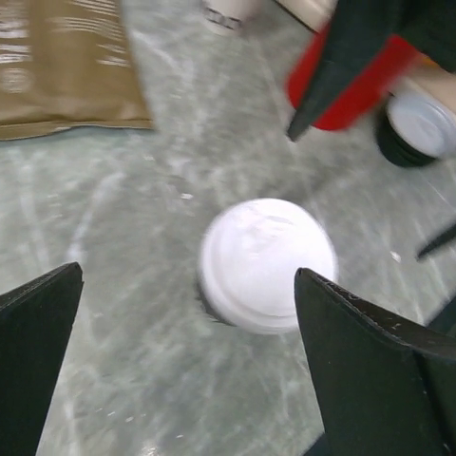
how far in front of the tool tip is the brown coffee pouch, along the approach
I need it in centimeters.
26.2 centimeters.
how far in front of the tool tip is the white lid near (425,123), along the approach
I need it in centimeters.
30.3 centimeters.
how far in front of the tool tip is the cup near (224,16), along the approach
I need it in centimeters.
38.8 centimeters.
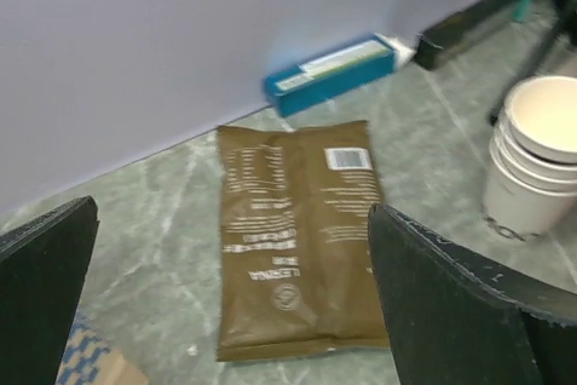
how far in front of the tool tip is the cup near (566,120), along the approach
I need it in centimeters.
20.5 centimeters.
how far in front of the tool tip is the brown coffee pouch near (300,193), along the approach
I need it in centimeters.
22.8 centimeters.
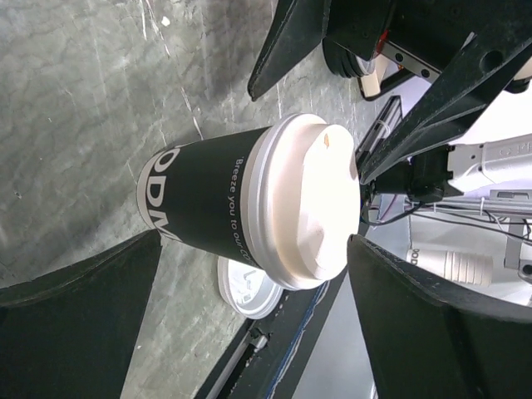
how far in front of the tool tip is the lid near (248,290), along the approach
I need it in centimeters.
4.3 centimeters.
